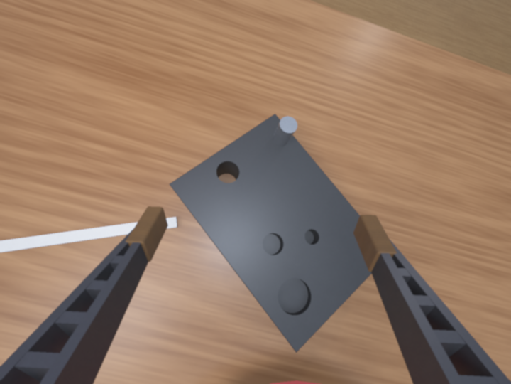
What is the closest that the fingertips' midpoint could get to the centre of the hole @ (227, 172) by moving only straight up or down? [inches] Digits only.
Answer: 2
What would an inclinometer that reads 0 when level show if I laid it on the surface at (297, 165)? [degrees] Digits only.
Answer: 0
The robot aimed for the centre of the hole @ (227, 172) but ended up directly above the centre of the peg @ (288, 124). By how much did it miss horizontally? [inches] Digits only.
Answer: 2
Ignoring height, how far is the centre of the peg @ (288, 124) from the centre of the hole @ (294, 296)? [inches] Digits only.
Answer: 5
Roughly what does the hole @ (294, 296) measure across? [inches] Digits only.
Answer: 1
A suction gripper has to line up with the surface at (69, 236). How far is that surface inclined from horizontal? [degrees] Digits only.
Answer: 0
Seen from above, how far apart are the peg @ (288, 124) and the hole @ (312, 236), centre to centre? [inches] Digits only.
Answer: 3
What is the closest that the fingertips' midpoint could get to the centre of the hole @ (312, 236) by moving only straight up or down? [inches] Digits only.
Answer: 2
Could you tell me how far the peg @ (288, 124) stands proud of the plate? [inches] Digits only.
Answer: 1
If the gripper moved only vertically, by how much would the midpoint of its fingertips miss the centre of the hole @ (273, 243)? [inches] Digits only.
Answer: 1
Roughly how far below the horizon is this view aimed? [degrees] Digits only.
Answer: 74
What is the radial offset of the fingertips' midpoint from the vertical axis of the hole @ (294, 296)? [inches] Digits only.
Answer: 2
